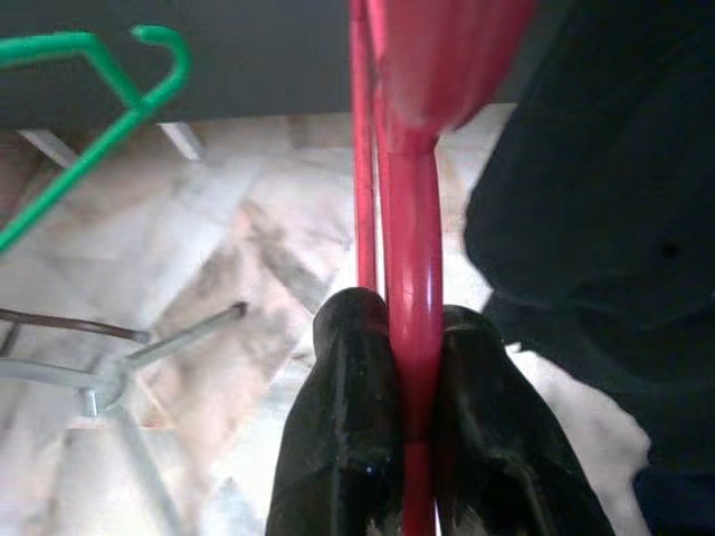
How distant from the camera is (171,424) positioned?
86.4cm

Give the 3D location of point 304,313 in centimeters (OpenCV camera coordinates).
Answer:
(-11.2, 9.1, 90.2)

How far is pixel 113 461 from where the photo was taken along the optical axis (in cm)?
85.6

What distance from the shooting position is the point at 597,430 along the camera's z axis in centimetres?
71.0

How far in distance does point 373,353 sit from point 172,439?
91.5 cm

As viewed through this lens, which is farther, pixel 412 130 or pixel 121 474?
pixel 121 474

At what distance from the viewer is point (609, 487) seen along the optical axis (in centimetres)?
67.6

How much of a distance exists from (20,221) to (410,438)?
17.5 centimetres

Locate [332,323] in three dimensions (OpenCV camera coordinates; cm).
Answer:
(-0.5, 1.0, 7.9)

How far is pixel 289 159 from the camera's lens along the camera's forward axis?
1.079 metres

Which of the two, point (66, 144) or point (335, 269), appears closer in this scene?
point (335, 269)

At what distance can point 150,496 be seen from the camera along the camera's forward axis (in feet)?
2.682

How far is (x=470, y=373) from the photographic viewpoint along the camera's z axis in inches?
2.63

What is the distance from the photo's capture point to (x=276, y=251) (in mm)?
975

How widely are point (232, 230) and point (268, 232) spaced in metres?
0.088

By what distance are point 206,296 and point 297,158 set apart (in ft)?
1.255

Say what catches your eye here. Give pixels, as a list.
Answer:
- red hanger (411, 245)
